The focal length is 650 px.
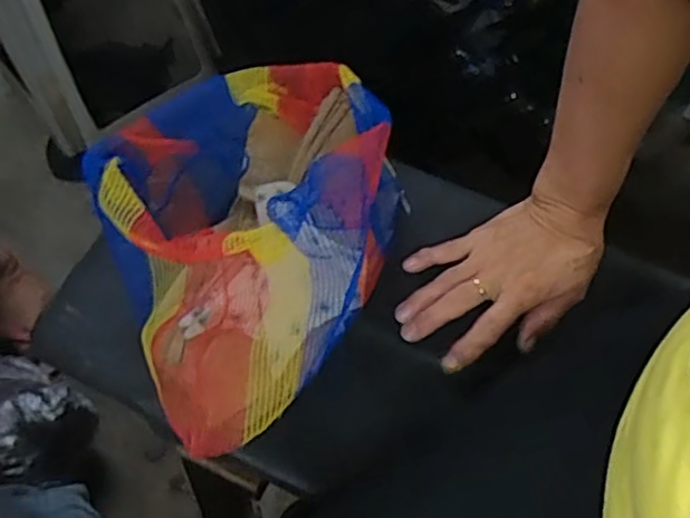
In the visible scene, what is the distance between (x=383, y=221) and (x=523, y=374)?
0.487 feet

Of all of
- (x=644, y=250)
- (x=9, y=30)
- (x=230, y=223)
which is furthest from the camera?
(x=644, y=250)

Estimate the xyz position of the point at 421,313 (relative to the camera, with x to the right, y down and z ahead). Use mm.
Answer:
(57, 41, 486)

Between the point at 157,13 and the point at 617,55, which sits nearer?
the point at 617,55

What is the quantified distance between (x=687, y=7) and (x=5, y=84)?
1349 mm

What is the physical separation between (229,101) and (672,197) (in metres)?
0.980

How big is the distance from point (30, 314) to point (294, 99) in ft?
2.355

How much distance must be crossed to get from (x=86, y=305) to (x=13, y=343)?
0.593 m

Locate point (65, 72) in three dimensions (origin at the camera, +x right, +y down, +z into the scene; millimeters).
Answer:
(-492, -329, 1141)

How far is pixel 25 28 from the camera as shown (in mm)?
1054

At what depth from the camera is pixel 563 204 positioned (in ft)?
1.579

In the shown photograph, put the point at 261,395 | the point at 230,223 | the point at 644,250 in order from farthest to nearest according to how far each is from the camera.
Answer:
the point at 644,250, the point at 230,223, the point at 261,395

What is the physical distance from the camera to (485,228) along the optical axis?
19.88 inches

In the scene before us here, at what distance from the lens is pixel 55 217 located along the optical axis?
113.9 cm

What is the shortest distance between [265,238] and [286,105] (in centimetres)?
15.7

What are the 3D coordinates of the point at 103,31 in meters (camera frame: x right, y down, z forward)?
(-0.498, -0.468, 1.334)

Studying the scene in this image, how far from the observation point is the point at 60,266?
1.133m

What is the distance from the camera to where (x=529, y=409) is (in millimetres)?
450

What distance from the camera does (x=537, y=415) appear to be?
449mm

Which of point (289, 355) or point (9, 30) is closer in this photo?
point (289, 355)

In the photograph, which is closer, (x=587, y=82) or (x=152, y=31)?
(x=587, y=82)

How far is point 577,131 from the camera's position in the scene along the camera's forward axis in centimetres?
44.3

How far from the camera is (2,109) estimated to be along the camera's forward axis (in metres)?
1.336
